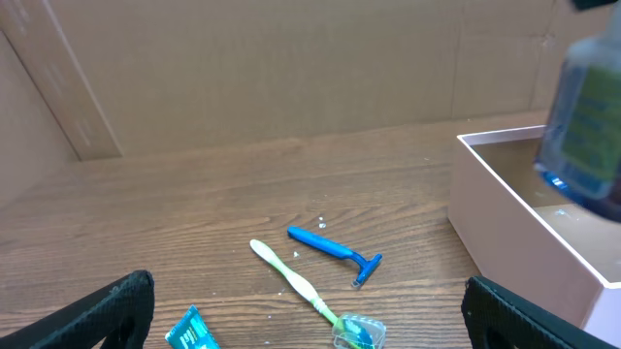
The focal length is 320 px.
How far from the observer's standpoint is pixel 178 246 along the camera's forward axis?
38.3 cm

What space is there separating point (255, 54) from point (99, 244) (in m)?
0.375

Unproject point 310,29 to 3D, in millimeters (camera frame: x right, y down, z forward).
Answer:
(-4, -242, 521)

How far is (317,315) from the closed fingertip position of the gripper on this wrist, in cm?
20.0

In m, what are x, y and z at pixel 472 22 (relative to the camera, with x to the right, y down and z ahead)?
(0.263, -0.251, 0.513)

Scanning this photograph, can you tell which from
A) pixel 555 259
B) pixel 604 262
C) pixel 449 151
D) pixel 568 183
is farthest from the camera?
pixel 449 151

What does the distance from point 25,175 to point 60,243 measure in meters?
0.261

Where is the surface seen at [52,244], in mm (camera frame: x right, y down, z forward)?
(-350, 94, 421)

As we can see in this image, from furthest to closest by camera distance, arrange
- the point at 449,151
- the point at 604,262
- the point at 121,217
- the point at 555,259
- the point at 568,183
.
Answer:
1. the point at 449,151
2. the point at 121,217
3. the point at 604,262
4. the point at 568,183
5. the point at 555,259

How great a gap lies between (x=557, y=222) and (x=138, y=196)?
0.569 meters

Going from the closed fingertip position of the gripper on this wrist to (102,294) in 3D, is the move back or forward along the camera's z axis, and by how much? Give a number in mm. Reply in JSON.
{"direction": "back", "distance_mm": 20}

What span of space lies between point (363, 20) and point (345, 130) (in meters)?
0.196

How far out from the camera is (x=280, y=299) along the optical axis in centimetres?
29.5

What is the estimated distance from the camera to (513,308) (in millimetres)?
73

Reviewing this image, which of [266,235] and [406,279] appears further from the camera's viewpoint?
[266,235]

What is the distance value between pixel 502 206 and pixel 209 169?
0.456 m

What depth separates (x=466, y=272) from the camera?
0.293m

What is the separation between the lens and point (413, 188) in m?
0.423

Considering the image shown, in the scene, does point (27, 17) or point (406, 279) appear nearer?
point (406, 279)

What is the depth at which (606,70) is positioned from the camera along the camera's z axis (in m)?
0.174

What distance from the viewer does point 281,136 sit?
2.054 ft

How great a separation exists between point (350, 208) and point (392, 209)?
5.2 centimetres

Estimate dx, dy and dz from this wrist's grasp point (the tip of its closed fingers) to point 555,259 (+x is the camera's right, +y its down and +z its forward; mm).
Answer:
(143, 15, 86)

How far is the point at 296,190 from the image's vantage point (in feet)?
1.498

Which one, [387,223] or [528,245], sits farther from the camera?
[387,223]

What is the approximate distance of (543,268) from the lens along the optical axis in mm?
193

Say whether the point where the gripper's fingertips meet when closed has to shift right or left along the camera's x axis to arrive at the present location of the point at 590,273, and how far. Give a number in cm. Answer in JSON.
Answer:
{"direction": "right", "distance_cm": 14.1}
